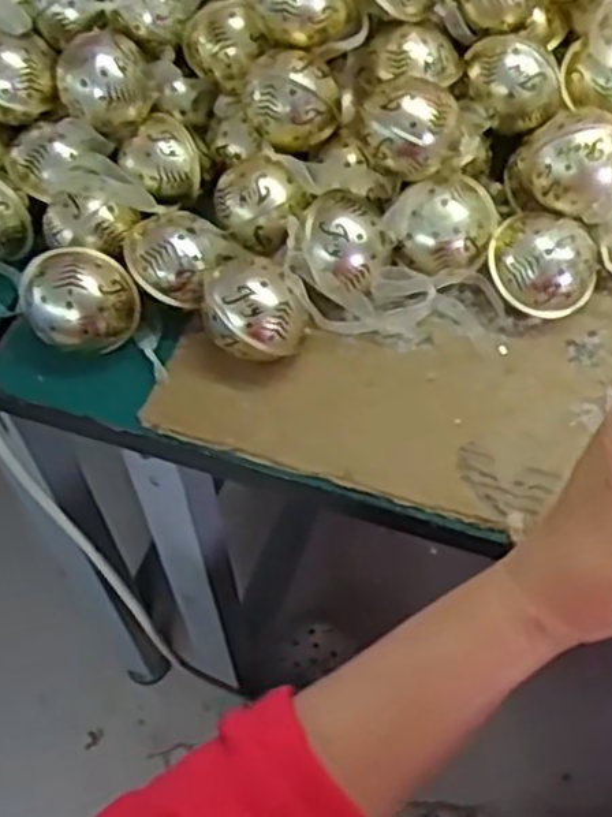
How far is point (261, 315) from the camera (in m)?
0.49
